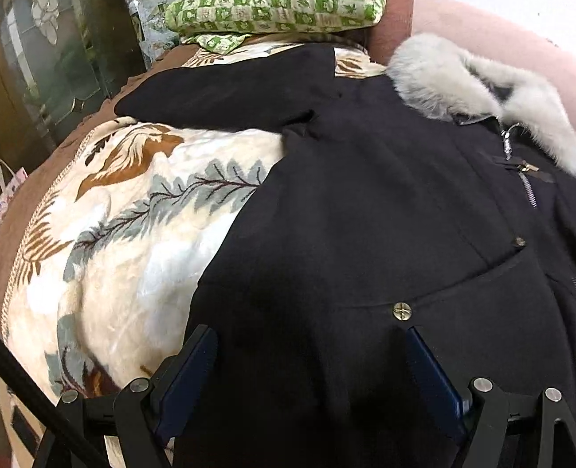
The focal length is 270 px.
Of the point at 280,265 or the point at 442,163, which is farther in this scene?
the point at 442,163

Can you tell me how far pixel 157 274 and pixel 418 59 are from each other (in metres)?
0.417

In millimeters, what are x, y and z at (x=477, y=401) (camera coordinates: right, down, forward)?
(55, 49, 54)

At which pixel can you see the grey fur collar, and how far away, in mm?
(482, 96), 264 mm

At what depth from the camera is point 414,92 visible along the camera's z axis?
29.0cm

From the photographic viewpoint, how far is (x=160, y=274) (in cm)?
17.0

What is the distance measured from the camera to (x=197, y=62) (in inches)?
19.67

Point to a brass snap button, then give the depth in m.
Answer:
(402,312), 0.119 m

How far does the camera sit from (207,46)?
1.682 feet

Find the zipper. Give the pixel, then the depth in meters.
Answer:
(528, 189), 0.212 meters

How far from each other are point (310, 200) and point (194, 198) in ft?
0.306

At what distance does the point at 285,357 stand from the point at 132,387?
0.064 meters

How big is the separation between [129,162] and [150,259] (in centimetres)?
15.1

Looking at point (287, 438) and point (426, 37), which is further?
point (426, 37)

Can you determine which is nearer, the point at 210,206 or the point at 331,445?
the point at 331,445

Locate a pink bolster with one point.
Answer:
(498,36)

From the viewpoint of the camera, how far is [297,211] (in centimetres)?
15.6

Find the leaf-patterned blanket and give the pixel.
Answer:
(135, 234)

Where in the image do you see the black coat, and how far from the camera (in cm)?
(380, 234), 14.9 cm

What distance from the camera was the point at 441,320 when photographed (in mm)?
113

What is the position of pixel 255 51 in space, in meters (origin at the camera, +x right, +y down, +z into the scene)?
(-0.078, -0.390, 0.485)

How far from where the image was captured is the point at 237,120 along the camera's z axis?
0.270m

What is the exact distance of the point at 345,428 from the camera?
0.087 m
